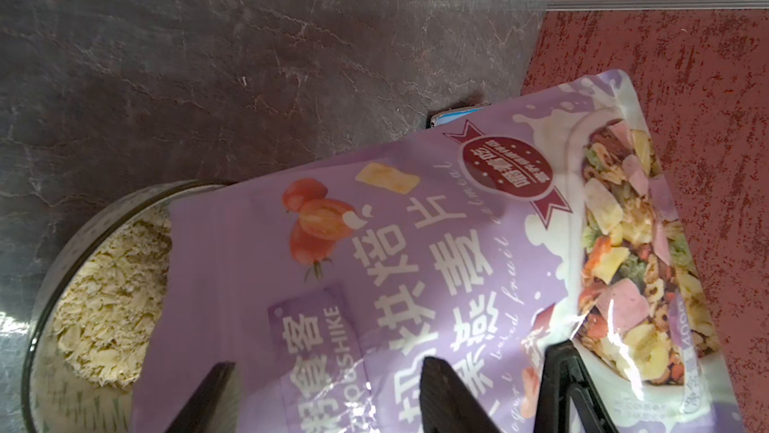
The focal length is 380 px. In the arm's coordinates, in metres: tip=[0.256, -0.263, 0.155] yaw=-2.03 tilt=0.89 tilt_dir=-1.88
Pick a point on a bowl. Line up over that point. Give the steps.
Bowl: pixel (41, 314)
Where the gripper would land: (268, 334)
Offset right in the image: about -0.038 m
Offset up in the image: about -0.001 m
Image right, in the arm's axes = (cos(yaw), sin(yaw)) = (cos(-2.03), sin(-2.03)) = (-0.443, -0.896)
Image up, in the arm's axes = (-sin(yaw), cos(yaw)) = (0.896, -0.443)
Move = offset right * image right + offset up * image up = -0.038 * (-0.443, -0.896) + (-0.001) * (0.896, -0.443) = (0.016, 0.034) m
Target = tip + move = (0.256, -0.263) + (0.016, 0.034) = (0.272, -0.229) m
Distance to move = sqrt(0.016^2 + 0.034^2) = 0.038 m
Lined up already (within 0.02 m)? 0.038 >= 0.02, so no
